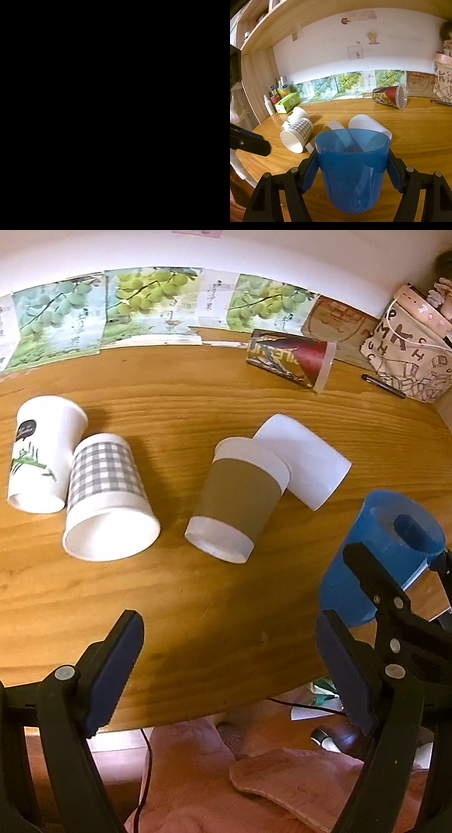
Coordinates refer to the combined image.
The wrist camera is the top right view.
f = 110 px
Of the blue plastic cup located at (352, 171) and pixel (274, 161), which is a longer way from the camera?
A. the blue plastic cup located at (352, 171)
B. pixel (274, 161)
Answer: B. pixel (274, 161)
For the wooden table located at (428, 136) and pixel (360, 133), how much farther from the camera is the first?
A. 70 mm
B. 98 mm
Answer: A. 70 mm
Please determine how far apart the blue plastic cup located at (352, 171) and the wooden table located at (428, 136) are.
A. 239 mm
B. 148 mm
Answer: A. 239 mm
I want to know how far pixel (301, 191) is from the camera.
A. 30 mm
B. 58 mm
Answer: B. 58 mm
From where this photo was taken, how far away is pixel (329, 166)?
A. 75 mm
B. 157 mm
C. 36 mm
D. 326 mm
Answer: A. 75 mm
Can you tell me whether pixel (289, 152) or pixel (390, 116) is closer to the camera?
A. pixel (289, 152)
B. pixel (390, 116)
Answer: A. pixel (289, 152)
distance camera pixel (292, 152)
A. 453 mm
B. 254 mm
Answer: B. 254 mm
